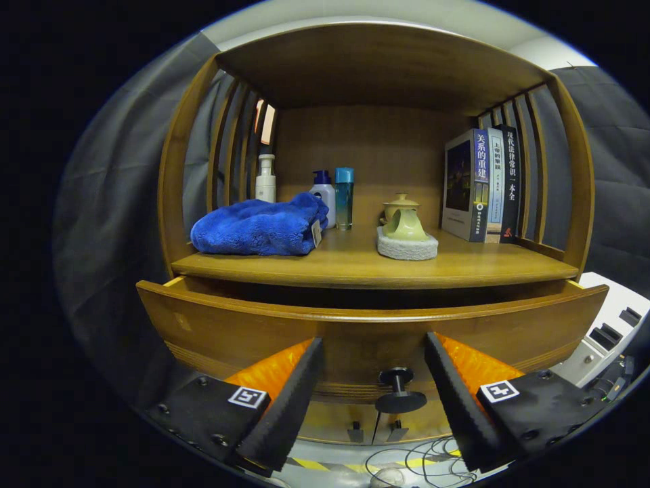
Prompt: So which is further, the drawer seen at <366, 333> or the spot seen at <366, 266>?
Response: spot seen at <366, 266>

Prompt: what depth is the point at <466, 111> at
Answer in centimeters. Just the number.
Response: 40

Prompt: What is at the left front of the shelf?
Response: A fluffy blue cloth

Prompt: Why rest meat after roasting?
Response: Resting lets the juices settle so that less runs out when the meat is cut.

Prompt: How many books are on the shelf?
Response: There are three books on the shelf.

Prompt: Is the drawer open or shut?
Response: The drawer is partly open.

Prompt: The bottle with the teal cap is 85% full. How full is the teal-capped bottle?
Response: The teal-capped bottle is 85% full.

